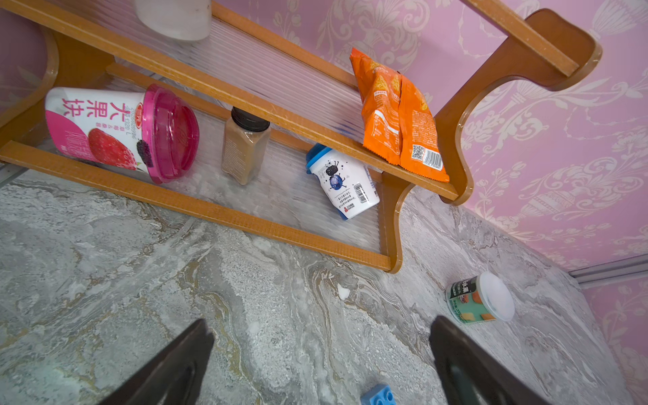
To grasp the orange snack packet at (379, 79), the jaws have to slide right.
The distance separating the rack at (547, 52) from the fingertips is 26.4 centimeters.
To be level with the orange snack packet at (379, 79), the gripper must still advance 21.2 centimeters.
